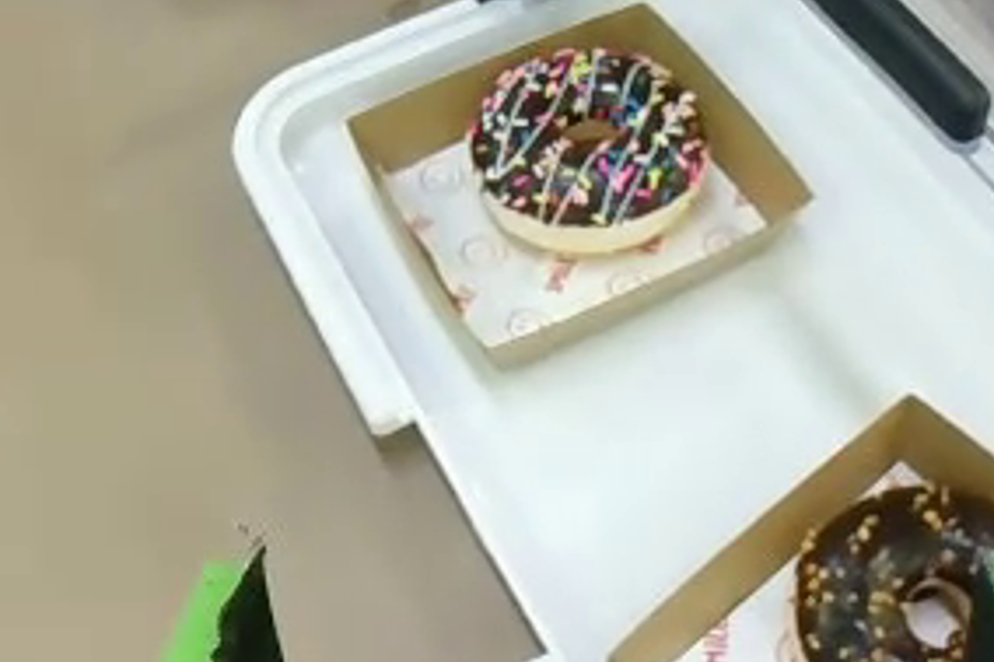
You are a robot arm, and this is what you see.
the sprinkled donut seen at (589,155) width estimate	9 centimetres.
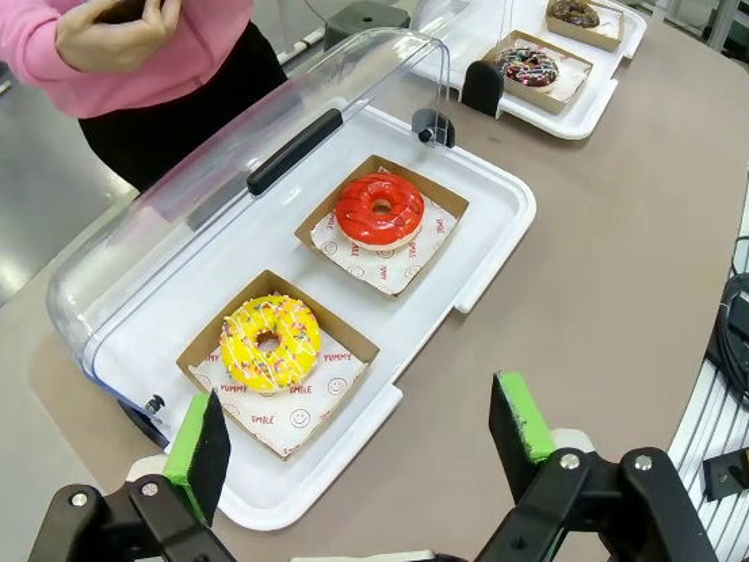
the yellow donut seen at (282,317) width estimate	9 centimetres.
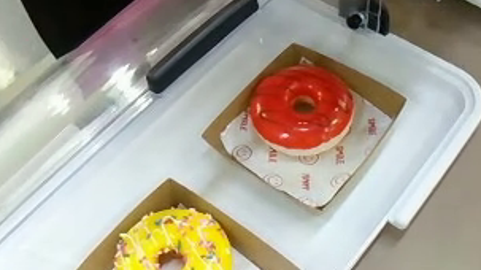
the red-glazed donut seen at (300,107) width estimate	9 centimetres.
